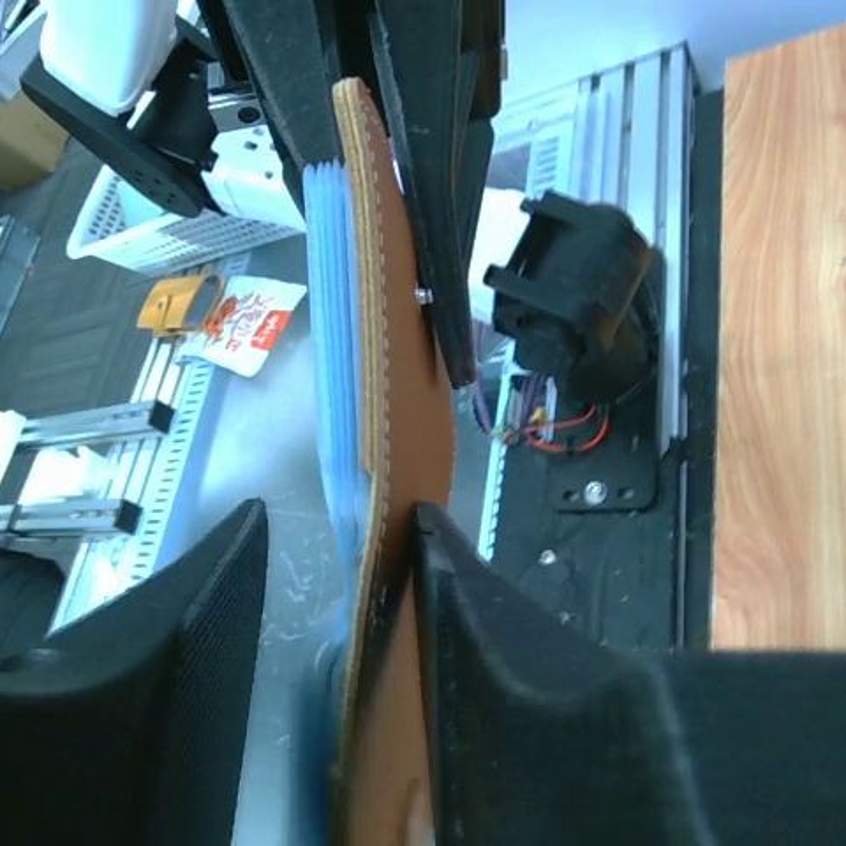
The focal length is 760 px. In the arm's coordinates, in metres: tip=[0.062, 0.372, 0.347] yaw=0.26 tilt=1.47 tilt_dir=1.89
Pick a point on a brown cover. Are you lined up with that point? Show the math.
Brown cover: pixel (408, 448)
Going straight down, the gripper lands at: (697, 766)
Offset right in the image ~ 0.021 m, after correcting for the viewing angle (in raw pixels, the point is left of the landing spot)
Offset up in the image ~ 0.004 m
Image right, in the arm's axes = (cos(yaw), sin(yaw)) = (cos(0.26), sin(0.26)) = (0.966, 0.257)
Image up, in the arm's axes = (-sin(yaw), cos(yaw)) = (-0.257, 0.966)
Move = offset right * image right + offset up * image up = 0.021 * (0.966, 0.257) + 0.004 * (-0.257, 0.966) = (0.019, 0.009) m
Target = tip + move = (0.062, 0.372) + (0.019, 0.009) = (0.081, 0.381) m
Distance to move = sqrt(0.019**2 + 0.009**2) = 0.021 m
Lined up (within 0.02 m)? 0.021 >= 0.02, so no
